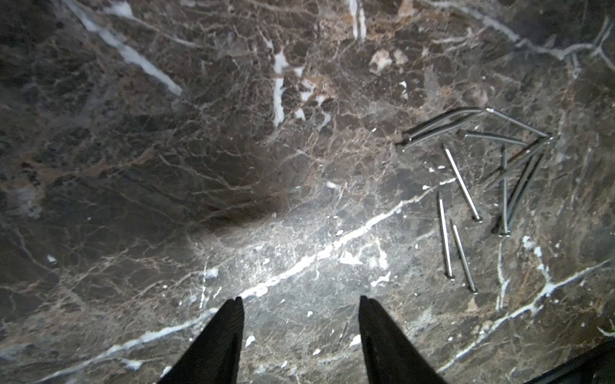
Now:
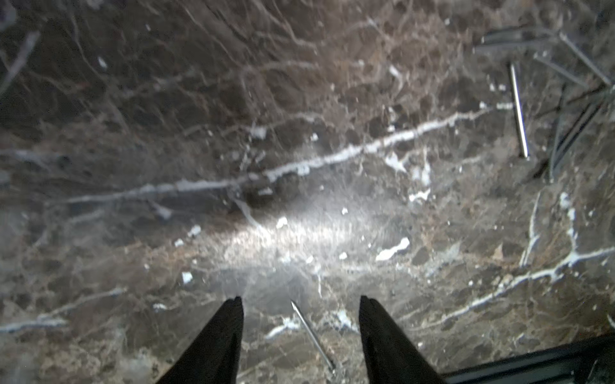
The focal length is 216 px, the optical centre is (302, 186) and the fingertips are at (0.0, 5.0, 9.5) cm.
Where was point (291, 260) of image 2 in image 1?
[266, 369]
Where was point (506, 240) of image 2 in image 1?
[477, 292]
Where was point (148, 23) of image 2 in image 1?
[87, 214]
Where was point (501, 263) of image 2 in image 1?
[477, 313]
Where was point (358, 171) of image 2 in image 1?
[315, 276]
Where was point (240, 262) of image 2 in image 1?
out of view
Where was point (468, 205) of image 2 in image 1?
[431, 274]
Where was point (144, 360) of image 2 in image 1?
out of view
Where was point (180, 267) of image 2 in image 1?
out of view
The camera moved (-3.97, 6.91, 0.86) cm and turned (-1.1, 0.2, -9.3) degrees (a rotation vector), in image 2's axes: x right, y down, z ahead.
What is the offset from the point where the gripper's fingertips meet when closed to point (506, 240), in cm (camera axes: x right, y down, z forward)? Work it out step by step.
In image 1: (477, 292)
Lens distortion: small
With the camera's turn undone = (477, 292) rotated by (1.1, -0.2, 9.3) degrees = (455, 313)
Disparity in y = 313 - 240 = 73 px
Pixels from centre = 313 - 186 = 127 px
Depth = (focal length * move down - pixels from centre * move ahead) / disparity = (216 * 6.91 - 127 * 0.86) / 73 = (1492.56 - 109.22) / 73 = 1383.34 / 73 = 18.9 cm
Right of the camera: about 17.9 cm
Down from the camera: about 4.5 cm
From the fingertips = (right, down, depth) - fingertips = (17.9, 4.5, 18.9) - (0.0, 5.0, 9.5) = (17.9, -0.5, 9.4) cm
Between the fingers? no
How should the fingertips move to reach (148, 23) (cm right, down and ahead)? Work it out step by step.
In image 1: (87, 214)
Lens distortion: small, but non-square pixels can throw off triangulation
Depth: about 10.7 cm
Right of the camera: about -7.6 cm
Down from the camera: about -7.6 cm
From the fingertips = (right, down, depth) - fingertips = (-7.6, -7.6, 10.7) - (0.0, 5.0, 9.5) = (-7.6, -12.6, 1.2) cm
Between the fingers? no
